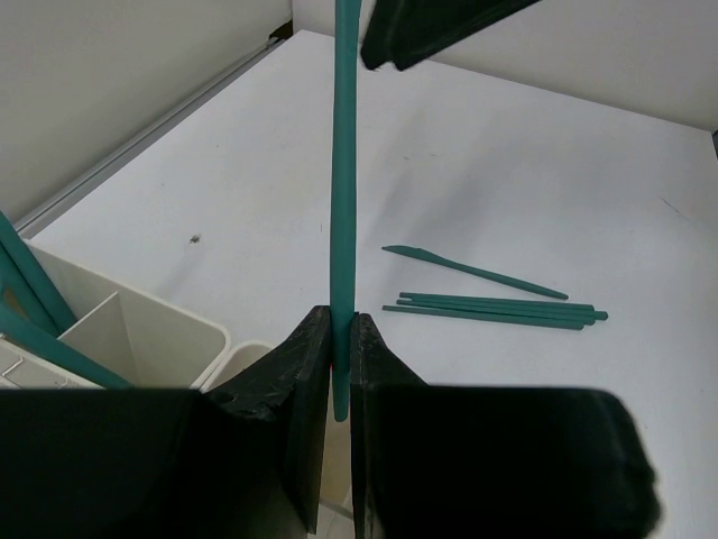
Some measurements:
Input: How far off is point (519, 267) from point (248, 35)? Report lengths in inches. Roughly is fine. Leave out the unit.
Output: 23
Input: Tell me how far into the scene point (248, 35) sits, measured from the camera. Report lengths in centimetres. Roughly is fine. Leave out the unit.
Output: 72
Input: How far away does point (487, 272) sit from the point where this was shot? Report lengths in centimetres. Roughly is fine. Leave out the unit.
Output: 44
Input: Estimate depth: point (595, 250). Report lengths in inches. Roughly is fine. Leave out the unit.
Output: 19
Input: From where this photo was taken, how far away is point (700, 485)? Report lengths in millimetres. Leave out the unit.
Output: 325
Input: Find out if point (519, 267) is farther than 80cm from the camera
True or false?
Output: False
